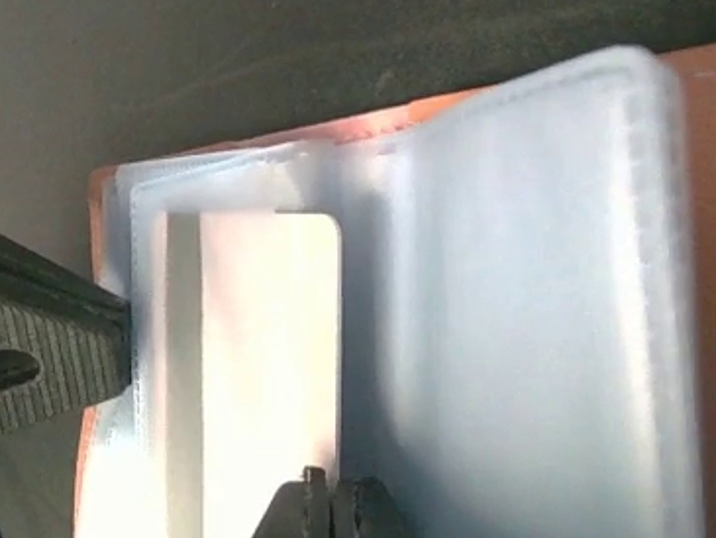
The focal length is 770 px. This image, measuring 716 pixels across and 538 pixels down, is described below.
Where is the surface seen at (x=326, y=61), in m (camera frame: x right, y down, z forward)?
(-0.005, -0.030, 0.112)

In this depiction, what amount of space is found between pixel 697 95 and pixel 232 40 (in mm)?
83

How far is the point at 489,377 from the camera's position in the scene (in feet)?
0.283

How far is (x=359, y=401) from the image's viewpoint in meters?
0.105

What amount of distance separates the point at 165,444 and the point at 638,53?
0.099 metres

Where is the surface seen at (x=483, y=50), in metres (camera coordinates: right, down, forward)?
(0.015, -0.026, 0.090)

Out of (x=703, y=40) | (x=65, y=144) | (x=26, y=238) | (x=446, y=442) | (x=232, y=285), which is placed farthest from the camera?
(x=26, y=238)

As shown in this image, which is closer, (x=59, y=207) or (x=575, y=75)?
(x=575, y=75)

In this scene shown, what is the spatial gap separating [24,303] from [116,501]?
49 mm

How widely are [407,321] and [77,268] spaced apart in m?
0.120

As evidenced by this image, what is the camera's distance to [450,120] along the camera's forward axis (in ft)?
0.297

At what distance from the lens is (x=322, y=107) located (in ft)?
0.370

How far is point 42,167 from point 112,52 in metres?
0.054

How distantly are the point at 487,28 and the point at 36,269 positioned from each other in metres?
0.091

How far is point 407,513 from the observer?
9.8 centimetres

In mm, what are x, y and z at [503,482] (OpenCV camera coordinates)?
(16, 23, 86)

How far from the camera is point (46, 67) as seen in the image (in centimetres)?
20.4

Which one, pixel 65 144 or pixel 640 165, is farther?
pixel 65 144

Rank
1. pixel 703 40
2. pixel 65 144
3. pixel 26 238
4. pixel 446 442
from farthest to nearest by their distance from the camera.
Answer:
pixel 26 238, pixel 65 144, pixel 446 442, pixel 703 40

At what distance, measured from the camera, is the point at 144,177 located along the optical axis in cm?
14.4

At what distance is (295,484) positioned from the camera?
0.088 metres

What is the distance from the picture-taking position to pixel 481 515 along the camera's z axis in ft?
0.289

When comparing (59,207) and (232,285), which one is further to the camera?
(59,207)
